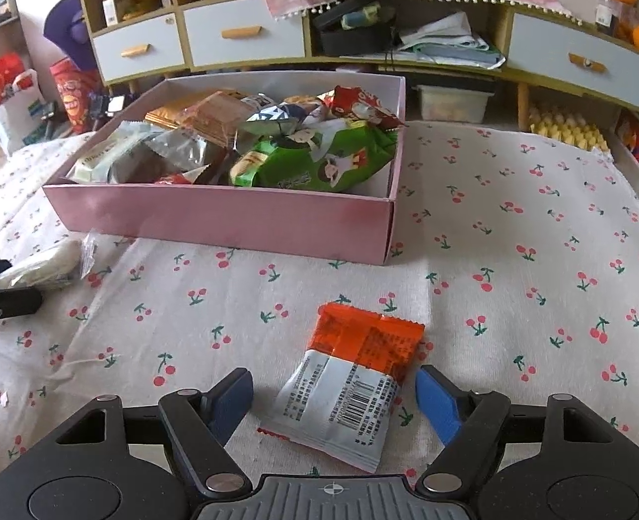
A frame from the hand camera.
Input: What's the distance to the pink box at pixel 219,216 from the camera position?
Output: about 20.6 cm
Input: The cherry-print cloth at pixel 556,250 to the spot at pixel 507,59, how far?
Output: about 88.0 cm
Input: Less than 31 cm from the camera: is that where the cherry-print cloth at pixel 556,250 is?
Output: yes
